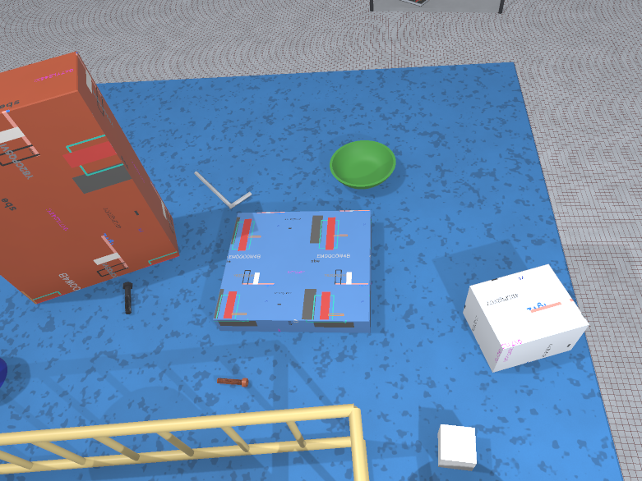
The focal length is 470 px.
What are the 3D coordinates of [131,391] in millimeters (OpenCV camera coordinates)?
(-176, 139, 437)

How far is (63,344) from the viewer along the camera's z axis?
475 millimetres

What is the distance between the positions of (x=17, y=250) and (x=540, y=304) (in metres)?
0.472

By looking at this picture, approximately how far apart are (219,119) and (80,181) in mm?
289

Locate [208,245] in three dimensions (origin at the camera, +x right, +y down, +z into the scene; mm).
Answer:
(-127, 5, 531)

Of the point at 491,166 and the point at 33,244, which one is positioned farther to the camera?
the point at 491,166

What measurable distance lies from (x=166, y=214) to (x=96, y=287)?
10.8 centimetres

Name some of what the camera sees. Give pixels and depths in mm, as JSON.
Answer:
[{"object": "box", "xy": [66, 185], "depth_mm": 411}, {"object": "cube", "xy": [456, 447], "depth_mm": 353}]

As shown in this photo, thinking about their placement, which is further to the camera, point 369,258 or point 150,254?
point 150,254

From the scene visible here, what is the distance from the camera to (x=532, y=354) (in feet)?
1.297

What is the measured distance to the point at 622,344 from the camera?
1.101 metres

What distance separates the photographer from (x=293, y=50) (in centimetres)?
201.6

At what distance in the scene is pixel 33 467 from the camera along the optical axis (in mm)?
396

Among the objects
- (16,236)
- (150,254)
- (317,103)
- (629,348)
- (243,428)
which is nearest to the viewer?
(243,428)

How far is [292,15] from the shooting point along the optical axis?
219.8 cm

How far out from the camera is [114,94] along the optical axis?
0.735 m

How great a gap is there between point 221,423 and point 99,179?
9.46 inches

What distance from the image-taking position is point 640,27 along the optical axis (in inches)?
71.97
